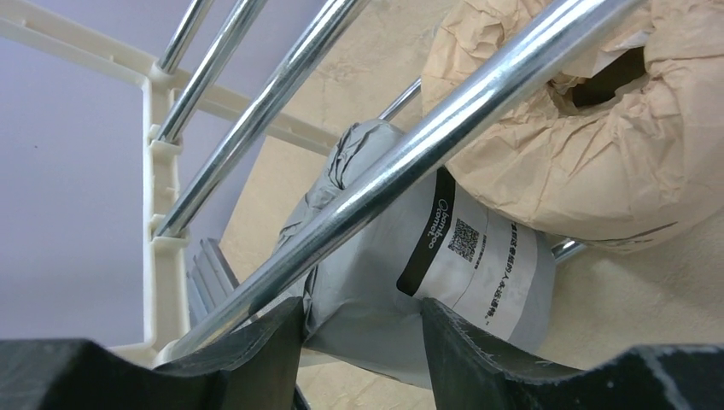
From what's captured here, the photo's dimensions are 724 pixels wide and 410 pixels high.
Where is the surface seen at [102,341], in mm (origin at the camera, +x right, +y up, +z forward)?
(-398, -196, 547)

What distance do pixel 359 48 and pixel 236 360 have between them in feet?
1.26

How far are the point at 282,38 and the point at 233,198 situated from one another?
9.18 inches

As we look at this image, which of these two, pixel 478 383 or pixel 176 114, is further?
pixel 176 114

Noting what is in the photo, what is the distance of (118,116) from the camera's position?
41.7 centimetres

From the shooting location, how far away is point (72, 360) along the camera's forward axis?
32 millimetres

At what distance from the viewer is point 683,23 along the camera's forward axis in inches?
3.05

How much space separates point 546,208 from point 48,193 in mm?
519

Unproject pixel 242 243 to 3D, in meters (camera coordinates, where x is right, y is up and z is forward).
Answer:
(-0.168, -0.045, 0.494)

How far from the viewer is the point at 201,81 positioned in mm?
171

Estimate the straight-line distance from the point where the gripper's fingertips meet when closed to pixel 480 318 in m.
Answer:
0.05

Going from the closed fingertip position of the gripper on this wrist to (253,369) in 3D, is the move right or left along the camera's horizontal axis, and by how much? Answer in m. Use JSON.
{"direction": "left", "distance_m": 0.021}

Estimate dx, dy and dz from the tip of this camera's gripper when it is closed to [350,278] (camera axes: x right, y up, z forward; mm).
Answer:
(-4, 13, -21)

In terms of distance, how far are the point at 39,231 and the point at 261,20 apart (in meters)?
0.36

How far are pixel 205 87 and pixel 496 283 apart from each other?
0.523 ft

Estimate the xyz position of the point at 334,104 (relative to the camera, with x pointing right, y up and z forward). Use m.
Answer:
(-0.038, 0.117, 0.412)

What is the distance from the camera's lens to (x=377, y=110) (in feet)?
1.19

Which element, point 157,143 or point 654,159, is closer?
point 654,159

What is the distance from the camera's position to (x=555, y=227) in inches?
4.10

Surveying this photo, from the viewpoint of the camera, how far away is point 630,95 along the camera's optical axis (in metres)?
0.09

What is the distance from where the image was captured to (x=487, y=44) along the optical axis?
4.74 inches

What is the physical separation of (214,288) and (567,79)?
0.50 meters

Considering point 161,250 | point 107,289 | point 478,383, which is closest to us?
point 478,383

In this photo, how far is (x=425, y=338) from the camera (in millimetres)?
130

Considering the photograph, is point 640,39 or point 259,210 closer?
point 640,39

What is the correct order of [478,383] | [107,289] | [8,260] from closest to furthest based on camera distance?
[478,383]
[8,260]
[107,289]

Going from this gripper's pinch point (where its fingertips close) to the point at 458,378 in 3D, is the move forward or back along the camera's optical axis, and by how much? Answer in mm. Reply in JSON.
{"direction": "back", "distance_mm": 59}
